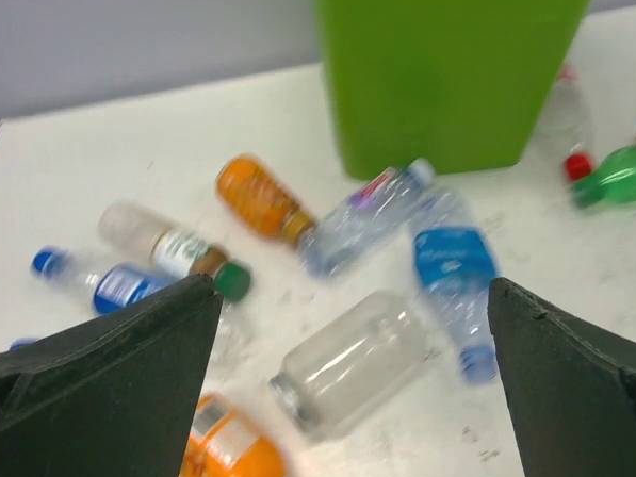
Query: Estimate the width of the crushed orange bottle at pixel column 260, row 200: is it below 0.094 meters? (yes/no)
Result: yes
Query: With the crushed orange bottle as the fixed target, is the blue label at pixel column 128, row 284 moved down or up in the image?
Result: up
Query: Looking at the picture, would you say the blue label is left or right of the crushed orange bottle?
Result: left
